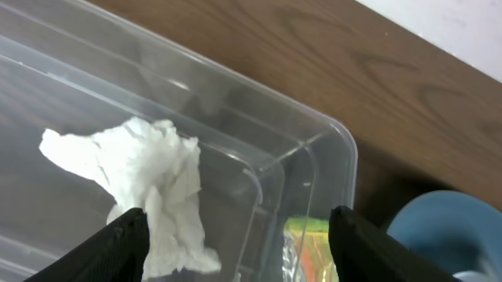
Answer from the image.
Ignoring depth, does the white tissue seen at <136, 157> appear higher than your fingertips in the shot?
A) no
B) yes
B
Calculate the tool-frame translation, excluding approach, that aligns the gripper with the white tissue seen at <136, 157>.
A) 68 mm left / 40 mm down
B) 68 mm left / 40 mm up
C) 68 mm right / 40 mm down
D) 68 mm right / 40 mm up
A
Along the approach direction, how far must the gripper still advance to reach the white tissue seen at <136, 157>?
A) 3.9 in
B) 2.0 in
A
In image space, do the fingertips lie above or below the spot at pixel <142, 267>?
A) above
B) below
A
